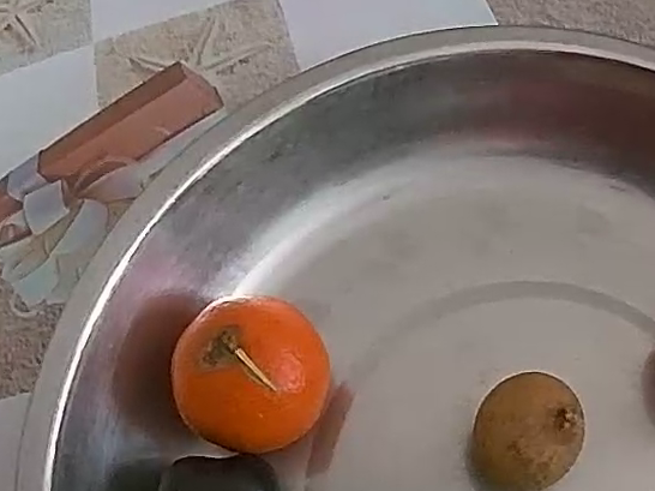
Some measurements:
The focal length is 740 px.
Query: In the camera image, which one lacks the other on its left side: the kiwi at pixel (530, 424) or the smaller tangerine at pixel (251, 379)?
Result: The smaller tangerine.
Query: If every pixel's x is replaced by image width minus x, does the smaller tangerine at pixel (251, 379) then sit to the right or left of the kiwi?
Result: Right.
